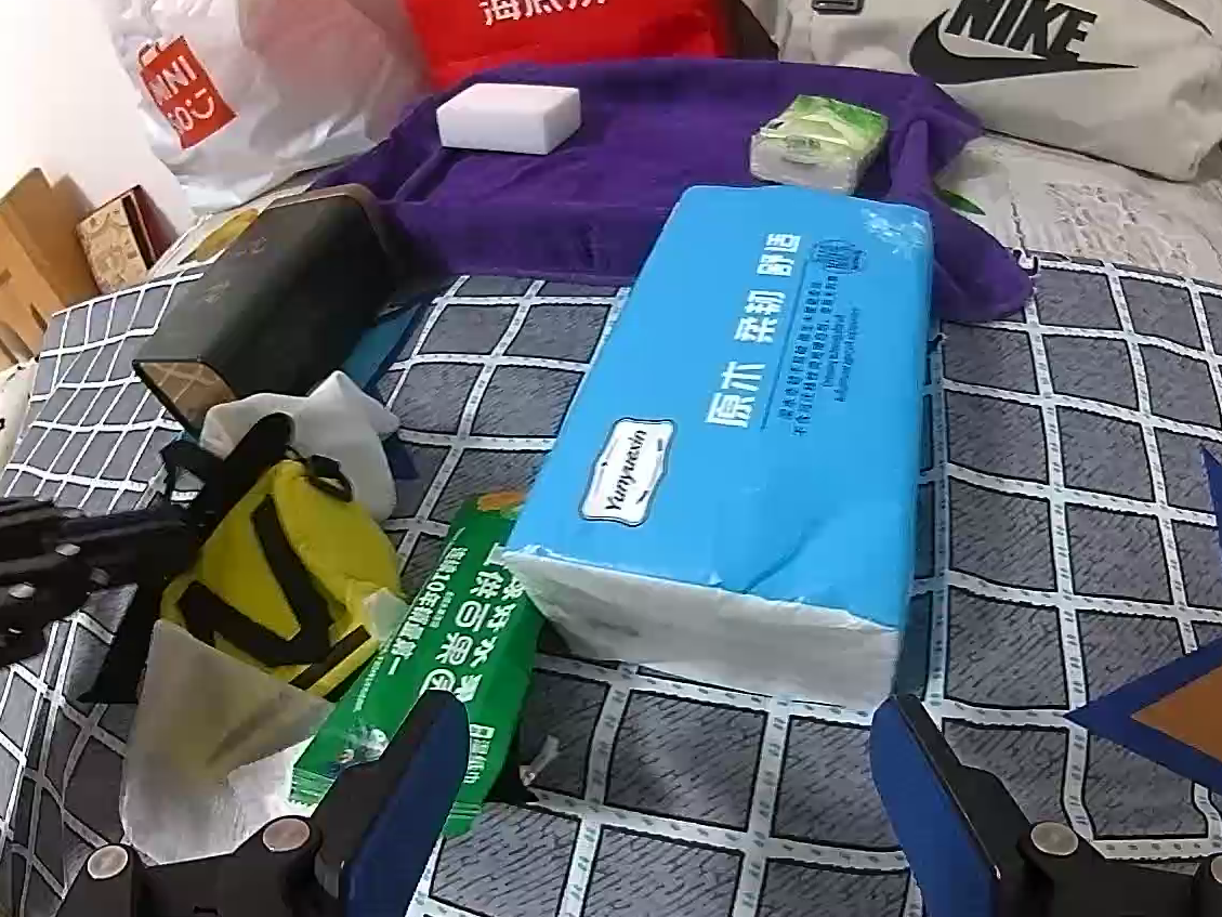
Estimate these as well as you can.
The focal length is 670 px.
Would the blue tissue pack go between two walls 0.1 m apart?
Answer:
yes
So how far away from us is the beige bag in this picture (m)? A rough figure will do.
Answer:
0.27 m
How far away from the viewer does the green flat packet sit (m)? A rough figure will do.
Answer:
0.16 m
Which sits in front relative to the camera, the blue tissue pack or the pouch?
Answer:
the blue tissue pack
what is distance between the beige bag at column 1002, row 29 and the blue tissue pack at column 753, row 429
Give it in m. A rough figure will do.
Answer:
0.34 m
